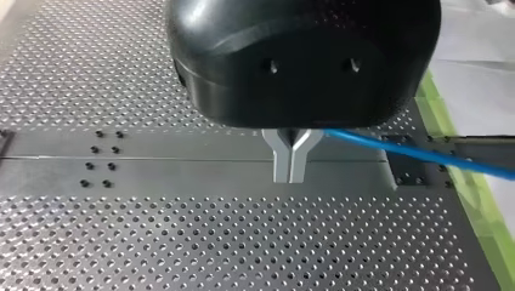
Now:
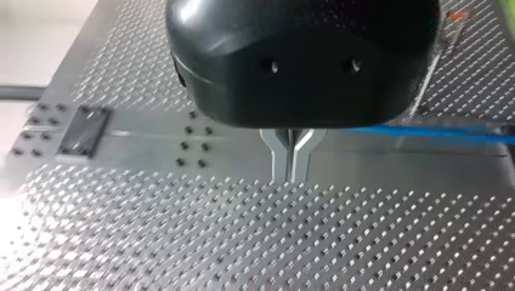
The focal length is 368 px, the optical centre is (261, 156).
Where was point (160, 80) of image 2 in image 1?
[68, 100]
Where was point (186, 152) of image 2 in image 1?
[90, 173]
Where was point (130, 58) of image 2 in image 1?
[37, 78]
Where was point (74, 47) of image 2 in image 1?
out of view
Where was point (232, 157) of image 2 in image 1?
[140, 176]
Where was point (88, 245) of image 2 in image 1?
out of view
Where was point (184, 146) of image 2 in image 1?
[87, 166]
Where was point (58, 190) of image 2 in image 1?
out of view
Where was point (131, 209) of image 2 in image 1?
[31, 233]
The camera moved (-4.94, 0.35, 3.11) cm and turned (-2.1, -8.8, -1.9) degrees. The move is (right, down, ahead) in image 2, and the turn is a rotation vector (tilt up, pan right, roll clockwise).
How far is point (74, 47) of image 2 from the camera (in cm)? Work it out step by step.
Match in image 1: out of view, so can't triangulate
Depth by eye ≈ 66.9 cm
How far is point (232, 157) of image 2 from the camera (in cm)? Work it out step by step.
Match in image 1: (140, 176)
Lens distortion: small
With the camera's turn undone = (140, 176) rotated by (2.1, 8.8, 1.9) degrees = (200, 159)
Disparity in x = 200 - 232 = -32 px
Pixels from centre = 200 - 261 = -61 px
Depth = (focal length · move right - pixels from centre · move ahead) / disparity = (368 · (-4.94) - (-61) · 3.11) / (-32) = (-1817.92 - (-189.71)) / (-32) = -1628.21 / (-32) = 50.9 cm
